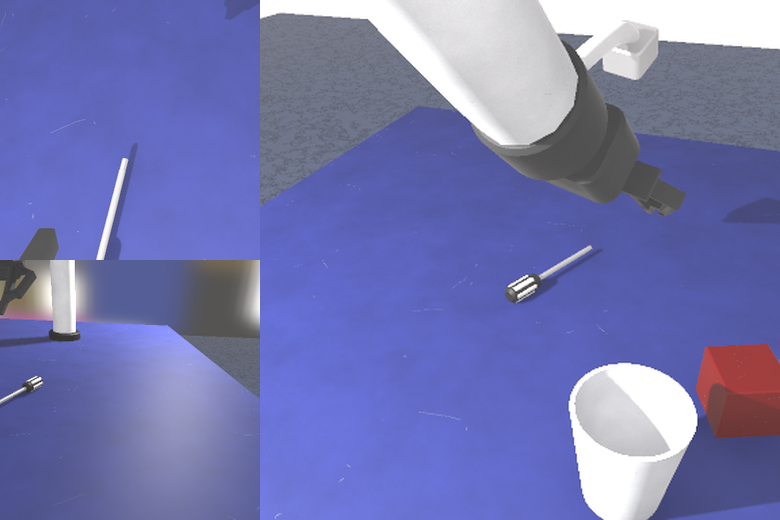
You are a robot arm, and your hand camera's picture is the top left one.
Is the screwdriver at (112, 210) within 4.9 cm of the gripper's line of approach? no
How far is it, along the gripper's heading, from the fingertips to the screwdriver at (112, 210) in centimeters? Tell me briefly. Estimated 9.6 cm.
